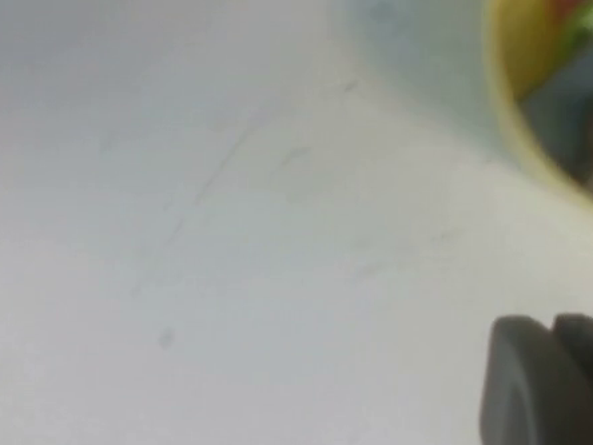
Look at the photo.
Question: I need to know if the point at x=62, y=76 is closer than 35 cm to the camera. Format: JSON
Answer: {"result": true}

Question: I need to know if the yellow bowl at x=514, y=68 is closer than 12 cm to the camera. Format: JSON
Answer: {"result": false}

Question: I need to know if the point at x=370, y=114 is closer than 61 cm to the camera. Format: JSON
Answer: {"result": true}

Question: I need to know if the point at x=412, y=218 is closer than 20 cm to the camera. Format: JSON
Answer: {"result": false}

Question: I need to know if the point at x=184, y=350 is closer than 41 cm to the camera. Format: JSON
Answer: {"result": true}

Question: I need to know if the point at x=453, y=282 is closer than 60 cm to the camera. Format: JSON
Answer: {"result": true}

